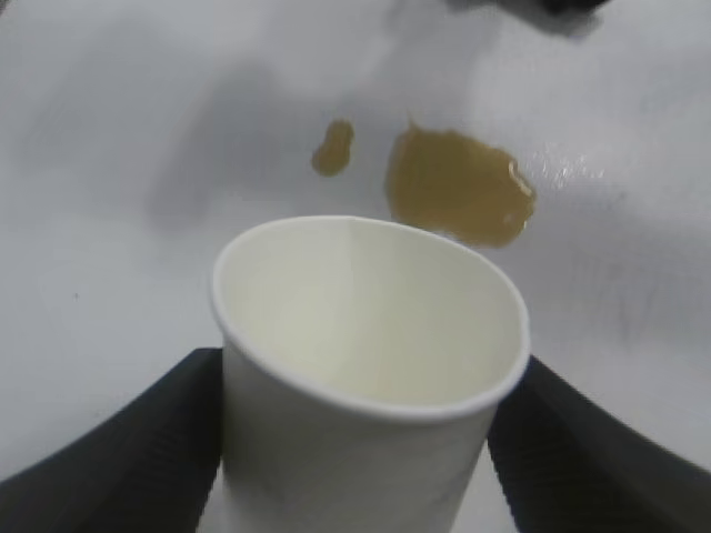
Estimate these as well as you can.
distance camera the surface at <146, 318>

0.269 meters

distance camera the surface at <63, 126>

0.311 meters

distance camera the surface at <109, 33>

0.332 meters

